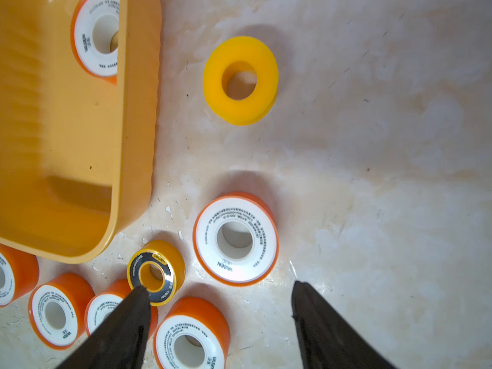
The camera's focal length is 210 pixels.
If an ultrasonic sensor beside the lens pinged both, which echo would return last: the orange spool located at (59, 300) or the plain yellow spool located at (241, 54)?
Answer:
the orange spool
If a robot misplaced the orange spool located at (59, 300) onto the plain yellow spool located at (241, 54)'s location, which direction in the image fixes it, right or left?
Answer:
left
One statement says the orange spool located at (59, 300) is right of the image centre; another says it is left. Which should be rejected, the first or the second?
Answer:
the first
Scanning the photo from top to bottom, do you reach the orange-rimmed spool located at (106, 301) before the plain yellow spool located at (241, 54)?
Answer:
no
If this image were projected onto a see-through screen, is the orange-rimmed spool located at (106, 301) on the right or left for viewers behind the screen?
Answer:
right
